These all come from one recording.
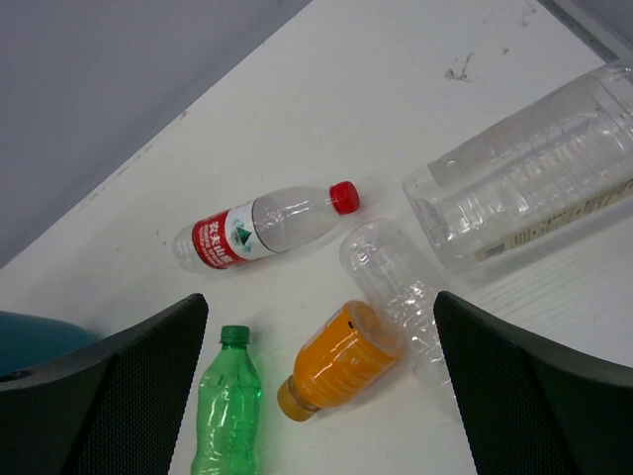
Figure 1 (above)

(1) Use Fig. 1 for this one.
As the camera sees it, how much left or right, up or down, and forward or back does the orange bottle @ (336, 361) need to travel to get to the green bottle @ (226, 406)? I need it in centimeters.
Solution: left 10.5, down 6.2 and forward 6.1
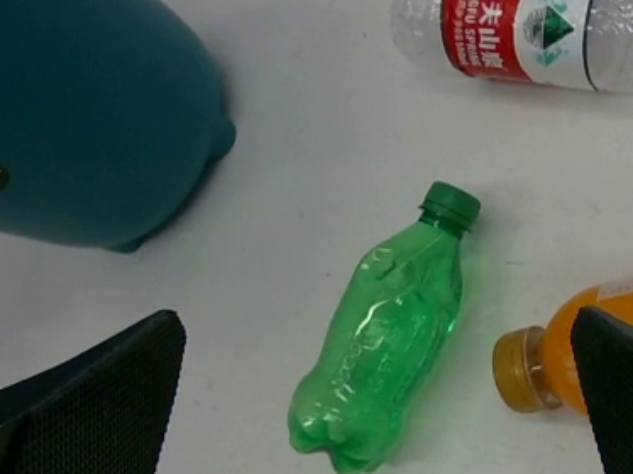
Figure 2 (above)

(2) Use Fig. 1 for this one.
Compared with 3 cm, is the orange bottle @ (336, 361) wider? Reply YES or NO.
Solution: YES.
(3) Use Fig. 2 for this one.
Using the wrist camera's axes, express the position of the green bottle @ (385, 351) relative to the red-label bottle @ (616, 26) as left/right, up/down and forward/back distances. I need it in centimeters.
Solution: left 11.0, down 16.0 and forward 3.0
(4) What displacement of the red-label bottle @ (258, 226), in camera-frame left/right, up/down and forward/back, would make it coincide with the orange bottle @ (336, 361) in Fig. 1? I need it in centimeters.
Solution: right 7.7, down 11.3 and back 8.6
